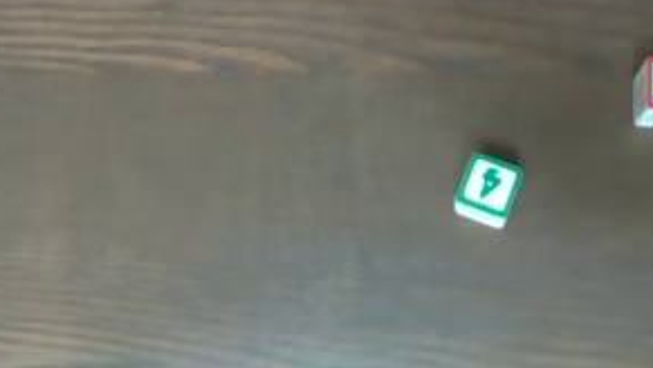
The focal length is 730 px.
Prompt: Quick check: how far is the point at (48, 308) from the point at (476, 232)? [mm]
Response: about 262 mm

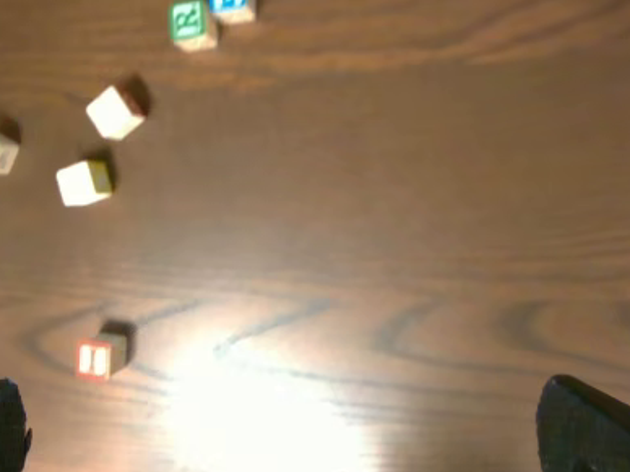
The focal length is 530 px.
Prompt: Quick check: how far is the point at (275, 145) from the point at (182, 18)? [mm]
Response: about 123 mm

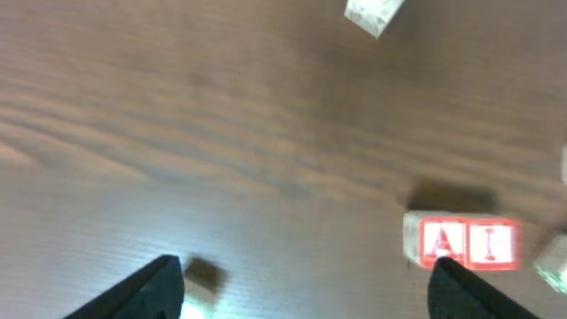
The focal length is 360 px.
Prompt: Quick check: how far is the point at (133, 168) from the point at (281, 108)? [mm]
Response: about 107 mm

